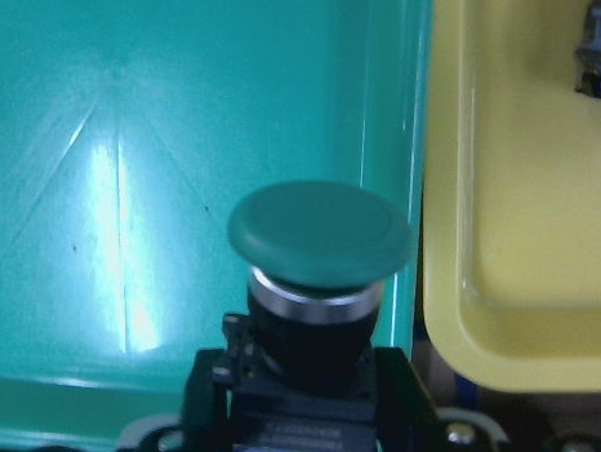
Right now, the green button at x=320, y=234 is 5 cm from the gripper tips.
